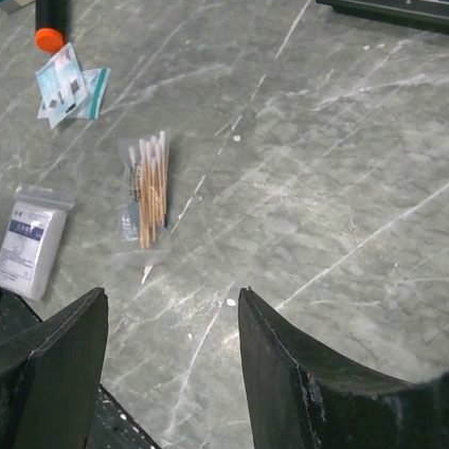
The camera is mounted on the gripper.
### Length of the white gauze packet seen at (41, 210) (longest side)?
A: 119 millimetres
B: 175 millimetres
A

### What distance separates the white gauze packet seen at (41, 210) from the camera?
A: 438 millimetres
B: 99 millimetres
C: 209 millimetres
D: 47 millimetres
A

